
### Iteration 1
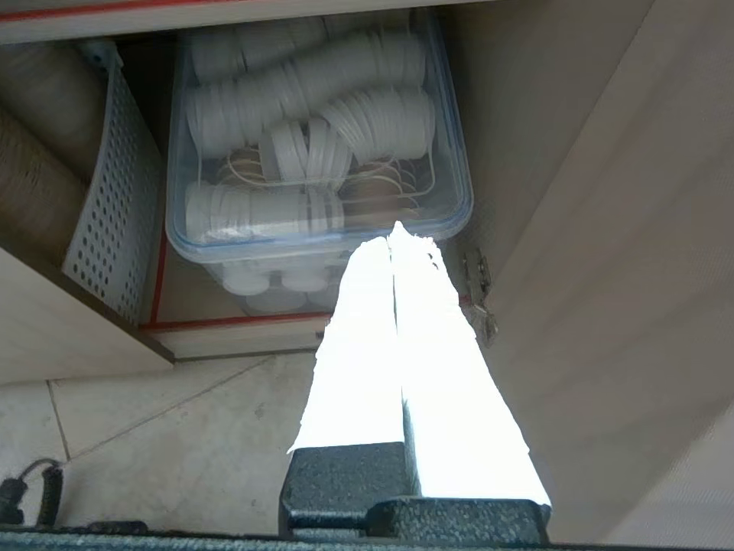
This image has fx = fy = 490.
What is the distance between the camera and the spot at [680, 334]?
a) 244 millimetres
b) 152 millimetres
a) 244 millimetres

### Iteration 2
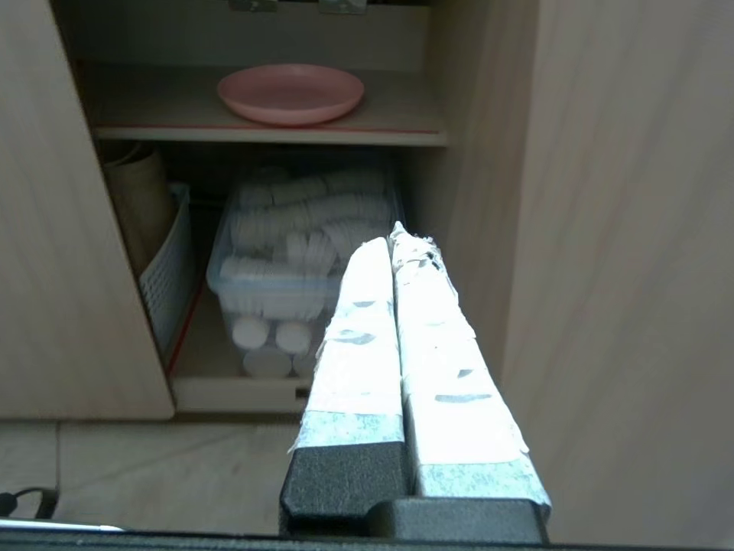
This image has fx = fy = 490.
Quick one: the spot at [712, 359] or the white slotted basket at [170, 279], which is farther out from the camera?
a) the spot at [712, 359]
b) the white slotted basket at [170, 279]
b) the white slotted basket at [170, 279]
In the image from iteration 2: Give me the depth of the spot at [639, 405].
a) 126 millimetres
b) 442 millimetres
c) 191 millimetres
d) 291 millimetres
d) 291 millimetres
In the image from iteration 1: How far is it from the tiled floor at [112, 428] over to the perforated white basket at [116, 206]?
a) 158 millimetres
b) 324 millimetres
b) 324 millimetres

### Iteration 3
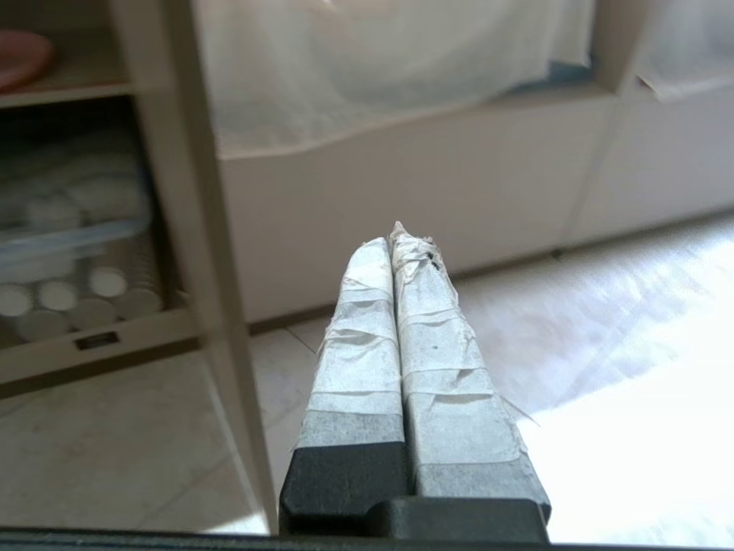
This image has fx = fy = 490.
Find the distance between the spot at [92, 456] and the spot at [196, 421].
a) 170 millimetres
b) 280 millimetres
a) 170 millimetres
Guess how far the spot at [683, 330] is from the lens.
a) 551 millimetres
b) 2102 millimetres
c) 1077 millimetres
c) 1077 millimetres
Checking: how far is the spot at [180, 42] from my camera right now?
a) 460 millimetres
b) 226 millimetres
b) 226 millimetres
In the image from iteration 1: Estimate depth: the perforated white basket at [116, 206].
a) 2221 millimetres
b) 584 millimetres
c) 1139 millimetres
b) 584 millimetres
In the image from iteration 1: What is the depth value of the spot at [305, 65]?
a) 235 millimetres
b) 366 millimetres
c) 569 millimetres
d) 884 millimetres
c) 569 millimetres
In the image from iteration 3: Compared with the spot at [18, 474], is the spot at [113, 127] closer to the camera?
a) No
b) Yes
a) No
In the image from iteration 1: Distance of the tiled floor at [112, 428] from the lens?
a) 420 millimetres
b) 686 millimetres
b) 686 millimetres
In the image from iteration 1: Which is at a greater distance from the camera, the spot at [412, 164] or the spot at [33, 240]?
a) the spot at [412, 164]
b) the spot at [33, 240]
a) the spot at [412, 164]
